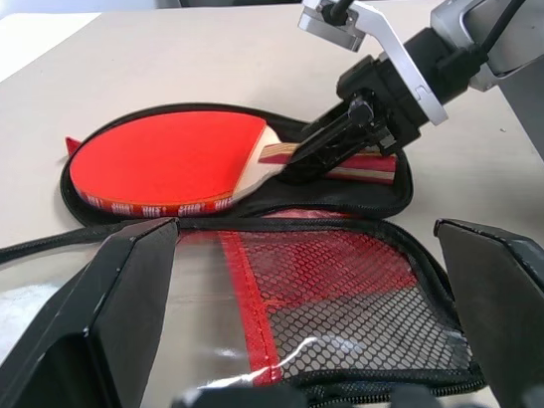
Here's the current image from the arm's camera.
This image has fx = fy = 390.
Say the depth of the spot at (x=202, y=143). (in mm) 313 mm.
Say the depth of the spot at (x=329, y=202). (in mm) 263 mm.
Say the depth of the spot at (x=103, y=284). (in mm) 65 mm.
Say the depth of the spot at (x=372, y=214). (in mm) 252 mm.
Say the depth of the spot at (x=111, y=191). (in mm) 270 mm.
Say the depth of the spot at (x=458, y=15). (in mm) 216 mm.
